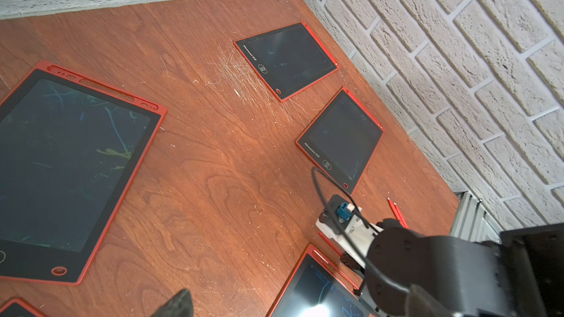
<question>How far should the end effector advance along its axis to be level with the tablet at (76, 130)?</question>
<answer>About 7.6 inches, forward only.</answer>
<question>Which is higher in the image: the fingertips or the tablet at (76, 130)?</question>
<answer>In the image, the tablet at (76, 130) appears higher than the fingertips.</answer>
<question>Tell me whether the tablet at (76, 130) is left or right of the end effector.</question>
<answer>Left, no doubt.</answer>
